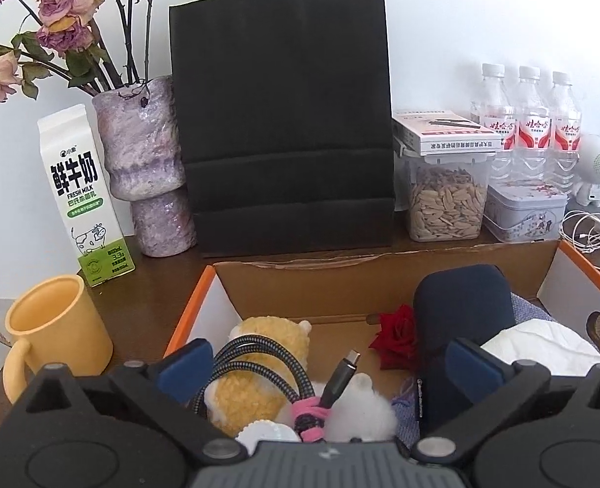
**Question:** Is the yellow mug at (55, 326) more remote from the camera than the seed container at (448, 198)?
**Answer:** Nope

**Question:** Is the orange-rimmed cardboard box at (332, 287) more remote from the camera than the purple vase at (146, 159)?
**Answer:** Nope

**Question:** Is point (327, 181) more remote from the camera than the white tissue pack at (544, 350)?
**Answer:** Yep

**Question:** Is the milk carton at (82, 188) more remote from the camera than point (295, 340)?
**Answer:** Yep

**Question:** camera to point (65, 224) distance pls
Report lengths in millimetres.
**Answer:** 400 millimetres

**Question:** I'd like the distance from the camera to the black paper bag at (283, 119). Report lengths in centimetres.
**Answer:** 40.2 centimetres

